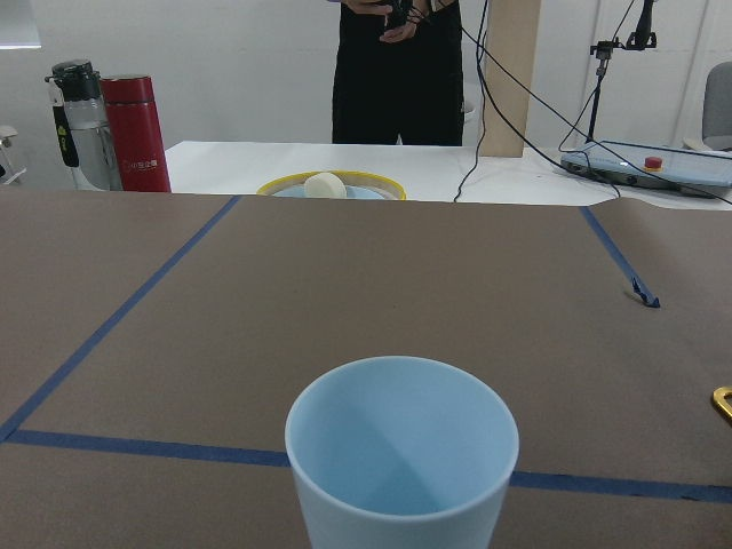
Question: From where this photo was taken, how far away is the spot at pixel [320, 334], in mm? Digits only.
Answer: 380

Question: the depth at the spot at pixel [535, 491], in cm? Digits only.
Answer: 25.9

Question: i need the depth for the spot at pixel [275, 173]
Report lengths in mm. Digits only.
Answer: 1070

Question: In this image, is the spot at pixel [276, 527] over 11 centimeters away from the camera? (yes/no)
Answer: yes

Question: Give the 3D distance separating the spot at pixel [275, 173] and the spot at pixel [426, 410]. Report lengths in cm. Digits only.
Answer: 92.4

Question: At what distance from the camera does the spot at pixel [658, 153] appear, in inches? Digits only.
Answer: 42.2

